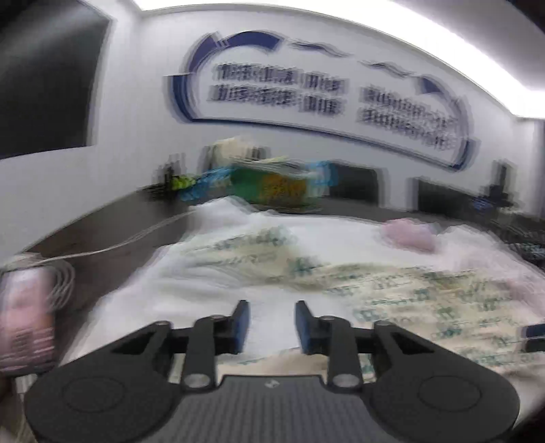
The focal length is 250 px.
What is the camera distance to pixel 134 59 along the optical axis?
2.035 meters

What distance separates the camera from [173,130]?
8.061 ft

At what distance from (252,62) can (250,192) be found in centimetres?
232.1

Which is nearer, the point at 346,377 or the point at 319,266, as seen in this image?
the point at 346,377

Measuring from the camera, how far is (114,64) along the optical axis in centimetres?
178.1

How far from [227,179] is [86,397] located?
0.862m

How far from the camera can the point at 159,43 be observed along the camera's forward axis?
200.1 centimetres

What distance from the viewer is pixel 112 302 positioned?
9.38 inches

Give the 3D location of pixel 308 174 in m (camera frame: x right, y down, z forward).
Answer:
(0.117, -0.234, 0.791)

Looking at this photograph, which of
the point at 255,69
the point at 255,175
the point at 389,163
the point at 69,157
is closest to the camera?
the point at 255,175

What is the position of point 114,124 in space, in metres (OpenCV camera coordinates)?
(-1.690, -1.304, 2.091)

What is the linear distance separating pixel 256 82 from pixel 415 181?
190.7 centimetres

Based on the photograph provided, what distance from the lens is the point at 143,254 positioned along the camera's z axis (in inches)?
16.01

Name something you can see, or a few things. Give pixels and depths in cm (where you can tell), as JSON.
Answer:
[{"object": "white cable", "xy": [112, 246]}, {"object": "wall sign", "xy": [323, 98], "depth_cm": 241.9}]

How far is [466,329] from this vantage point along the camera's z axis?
0.256 m

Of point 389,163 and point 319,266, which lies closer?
point 319,266

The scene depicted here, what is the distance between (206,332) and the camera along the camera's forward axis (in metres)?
0.093

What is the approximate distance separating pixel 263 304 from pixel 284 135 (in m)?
2.606
